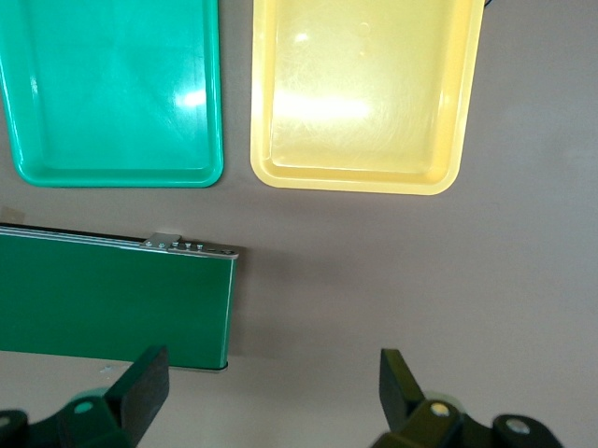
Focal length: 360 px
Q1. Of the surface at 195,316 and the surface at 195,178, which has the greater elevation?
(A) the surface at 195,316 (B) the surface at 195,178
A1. A

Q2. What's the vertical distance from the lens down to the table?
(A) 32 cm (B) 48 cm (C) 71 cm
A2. B

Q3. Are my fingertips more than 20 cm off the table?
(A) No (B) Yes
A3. B

